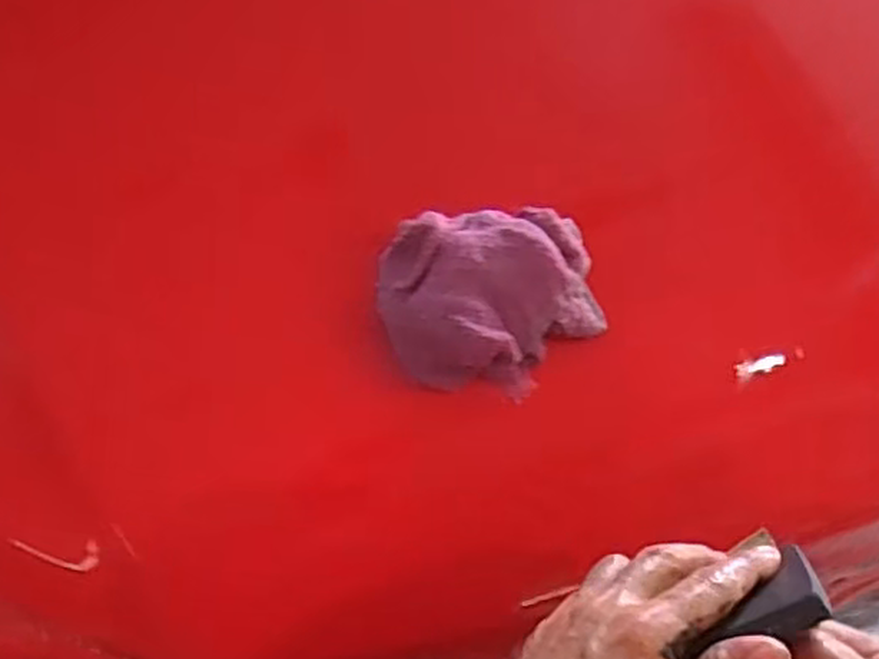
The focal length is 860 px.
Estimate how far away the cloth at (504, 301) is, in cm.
53.6
